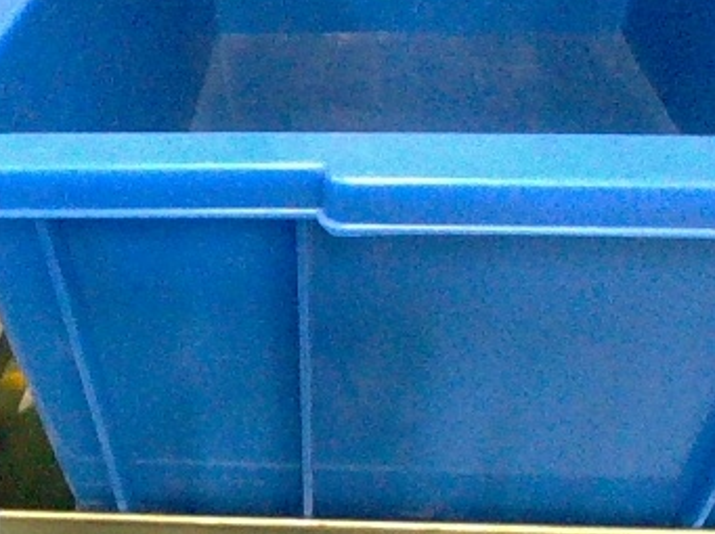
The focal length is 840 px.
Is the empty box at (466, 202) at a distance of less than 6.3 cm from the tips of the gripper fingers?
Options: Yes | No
No
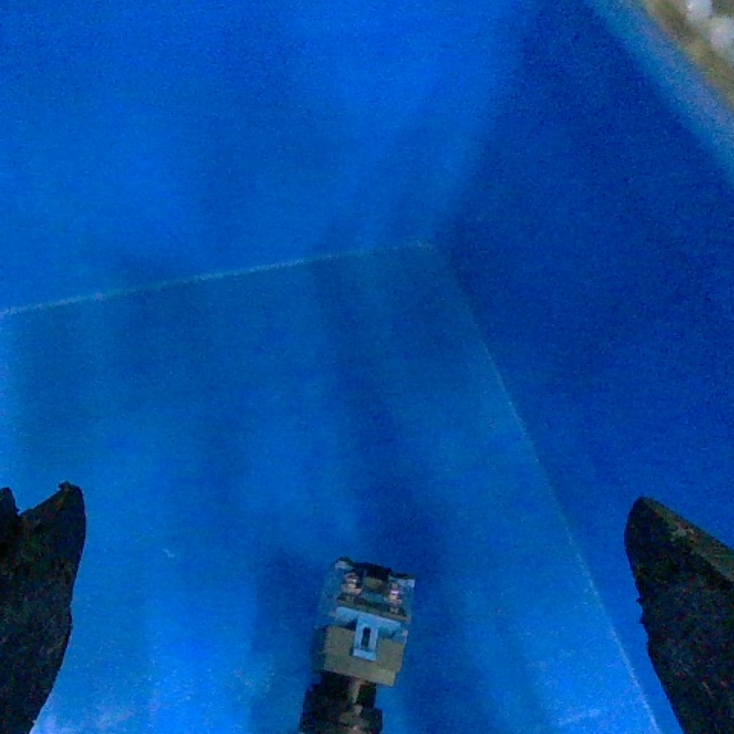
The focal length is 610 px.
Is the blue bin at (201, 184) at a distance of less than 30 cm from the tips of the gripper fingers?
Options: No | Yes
Yes
